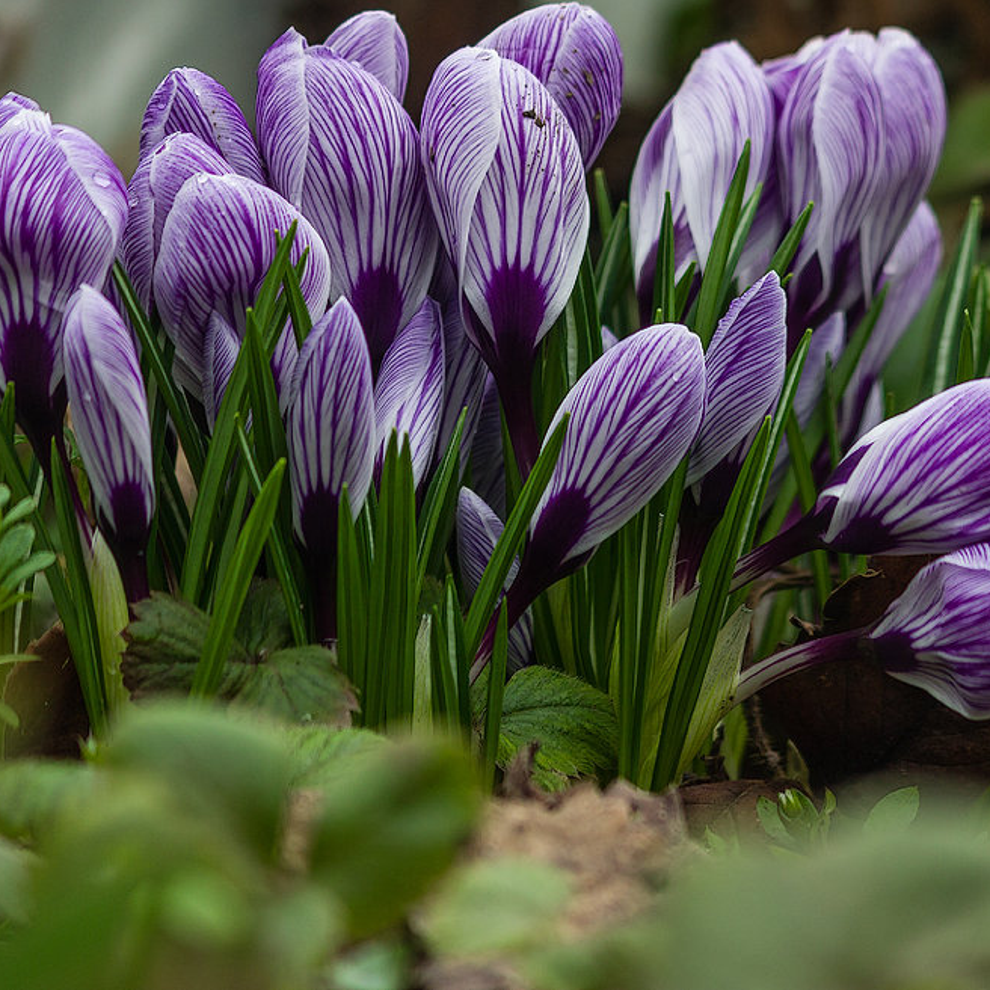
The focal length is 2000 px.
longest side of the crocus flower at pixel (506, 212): 5.3 cm
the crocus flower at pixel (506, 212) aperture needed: 2.0 cm
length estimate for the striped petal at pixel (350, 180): 4.2 cm
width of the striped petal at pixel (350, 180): 1.8 cm
